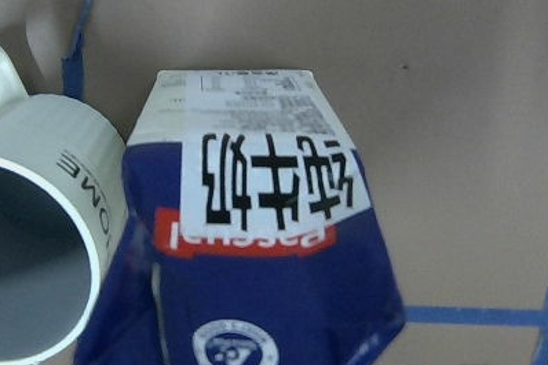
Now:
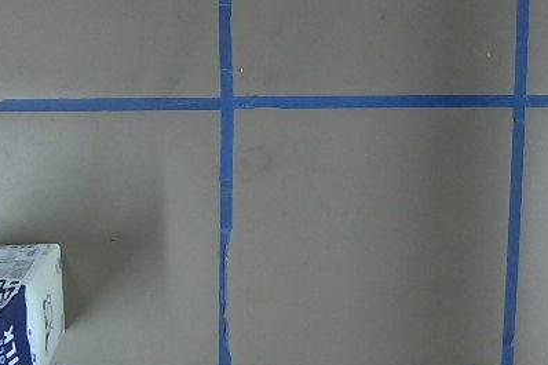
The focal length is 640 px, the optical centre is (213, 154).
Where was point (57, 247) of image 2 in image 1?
[311, 76]
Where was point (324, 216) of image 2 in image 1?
out of view
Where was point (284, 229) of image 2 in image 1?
out of view
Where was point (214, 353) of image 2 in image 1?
[545, 260]
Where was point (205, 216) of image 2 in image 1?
out of view
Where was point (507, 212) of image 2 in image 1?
out of view
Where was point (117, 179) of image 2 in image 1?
out of view
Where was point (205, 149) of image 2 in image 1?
out of view
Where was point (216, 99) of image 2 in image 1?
out of view
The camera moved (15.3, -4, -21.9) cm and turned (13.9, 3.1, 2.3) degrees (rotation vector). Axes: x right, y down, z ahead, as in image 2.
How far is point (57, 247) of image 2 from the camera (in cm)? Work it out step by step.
In image 1: (311, 76)
Lens distortion: small
With the camera's turn undone = (311, 76) rotated by (-13.9, -3.1, -2.3) degrees = (276, 229)
Parallax in x = 276 - 57 = 219 px
Pixels from centre = 276 - 213 = 63 px
Depth = (focal length × move right - pixels from centre × move ahead) / parallax = (640 × 15.3 - 63 × (-21.9)) / 219 = (9792 - (-1379.7)) / 219 = 11171.7 / 219 = 51.0 cm
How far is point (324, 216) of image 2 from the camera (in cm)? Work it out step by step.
In image 1: out of view, so can't triangulate
Depth by eye ≈ 52.0 cm
